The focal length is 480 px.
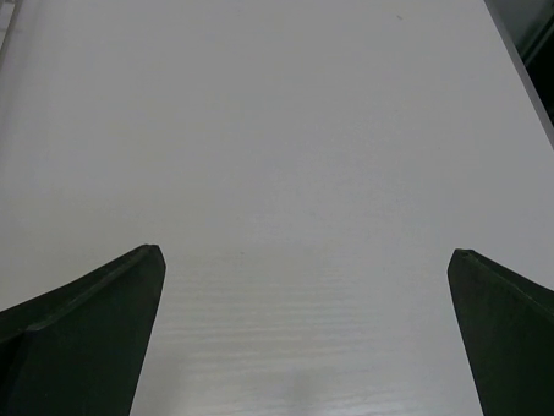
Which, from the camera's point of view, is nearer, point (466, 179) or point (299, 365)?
point (299, 365)

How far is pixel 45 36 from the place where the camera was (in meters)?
0.34

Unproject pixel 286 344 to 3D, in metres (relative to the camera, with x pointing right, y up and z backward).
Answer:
(0.005, -0.070, -0.251)

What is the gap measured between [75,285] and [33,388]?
0.03 metres

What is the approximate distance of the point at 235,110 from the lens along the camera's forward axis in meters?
0.33

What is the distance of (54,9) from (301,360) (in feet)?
0.98

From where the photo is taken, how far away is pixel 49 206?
0.27 metres

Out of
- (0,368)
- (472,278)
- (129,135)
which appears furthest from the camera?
(129,135)

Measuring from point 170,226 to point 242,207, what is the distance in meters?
0.04

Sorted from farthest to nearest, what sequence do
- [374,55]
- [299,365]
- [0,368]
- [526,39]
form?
[526,39] > [374,55] > [299,365] > [0,368]

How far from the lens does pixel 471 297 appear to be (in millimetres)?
129

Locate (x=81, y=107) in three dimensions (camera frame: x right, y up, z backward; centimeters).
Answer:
(-12.3, 6.4, -31.0)

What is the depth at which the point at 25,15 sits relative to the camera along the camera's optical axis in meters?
0.34

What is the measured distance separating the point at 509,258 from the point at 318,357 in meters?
0.14

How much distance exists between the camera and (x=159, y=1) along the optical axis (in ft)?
1.23

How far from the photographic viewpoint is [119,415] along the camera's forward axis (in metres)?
0.12

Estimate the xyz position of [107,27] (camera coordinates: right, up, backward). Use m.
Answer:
(-0.122, 0.130, -0.351)

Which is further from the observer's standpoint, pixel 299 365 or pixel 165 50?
pixel 165 50

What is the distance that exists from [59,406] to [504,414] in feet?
0.31

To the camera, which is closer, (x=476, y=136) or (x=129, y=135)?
(x=129, y=135)

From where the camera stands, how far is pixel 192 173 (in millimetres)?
297

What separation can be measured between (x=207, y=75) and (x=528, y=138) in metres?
0.25

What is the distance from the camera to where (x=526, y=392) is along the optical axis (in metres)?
0.10
